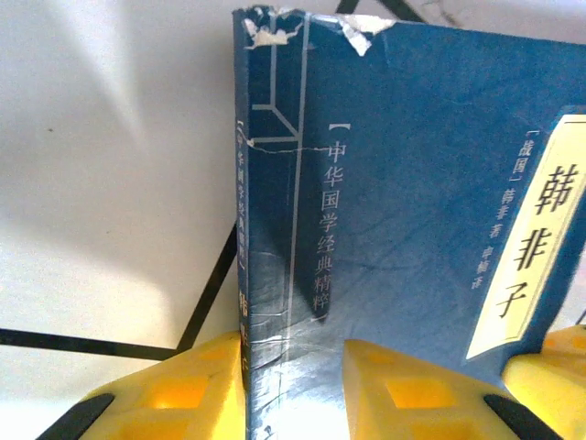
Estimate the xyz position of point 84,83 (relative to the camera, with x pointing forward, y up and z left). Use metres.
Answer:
(0.063, 0.024, 0.036)

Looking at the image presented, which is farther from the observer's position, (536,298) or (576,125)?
(536,298)

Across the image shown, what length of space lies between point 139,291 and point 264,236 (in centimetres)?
3.3

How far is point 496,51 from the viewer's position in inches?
3.09

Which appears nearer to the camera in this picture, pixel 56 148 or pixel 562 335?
pixel 56 148

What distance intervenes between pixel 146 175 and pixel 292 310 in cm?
4.4

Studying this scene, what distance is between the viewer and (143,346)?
8.8 cm

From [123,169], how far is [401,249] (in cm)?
6.9

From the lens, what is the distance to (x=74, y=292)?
0.076 metres

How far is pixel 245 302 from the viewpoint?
0.080 m

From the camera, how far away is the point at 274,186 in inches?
2.76

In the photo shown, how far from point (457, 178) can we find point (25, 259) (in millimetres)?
98

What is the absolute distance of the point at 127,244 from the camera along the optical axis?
3.01 inches

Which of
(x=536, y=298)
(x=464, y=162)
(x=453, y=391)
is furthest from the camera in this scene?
(x=536, y=298)

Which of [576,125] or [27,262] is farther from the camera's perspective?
[576,125]

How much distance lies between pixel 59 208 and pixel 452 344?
0.412 feet

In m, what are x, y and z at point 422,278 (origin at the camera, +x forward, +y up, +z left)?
(0.104, -0.016, -0.038)

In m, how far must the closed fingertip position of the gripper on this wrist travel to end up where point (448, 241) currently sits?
0.052

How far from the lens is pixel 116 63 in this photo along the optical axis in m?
0.063

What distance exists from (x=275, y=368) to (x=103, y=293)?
4.5 centimetres

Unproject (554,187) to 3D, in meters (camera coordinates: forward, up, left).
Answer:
(0.111, 0.011, -0.081)

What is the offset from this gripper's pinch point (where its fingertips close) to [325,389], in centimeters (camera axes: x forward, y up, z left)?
(1.3, -1.5, -0.9)

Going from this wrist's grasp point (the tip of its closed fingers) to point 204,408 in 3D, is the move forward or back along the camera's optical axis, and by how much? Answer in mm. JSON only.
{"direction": "back", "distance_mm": 34}

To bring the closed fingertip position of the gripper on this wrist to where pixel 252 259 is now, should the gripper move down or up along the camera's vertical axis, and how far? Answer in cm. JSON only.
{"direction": "up", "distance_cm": 2.6}

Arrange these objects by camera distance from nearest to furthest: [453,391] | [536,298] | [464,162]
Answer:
[453,391]
[464,162]
[536,298]

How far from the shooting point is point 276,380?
0.310 ft

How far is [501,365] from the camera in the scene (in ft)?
0.489
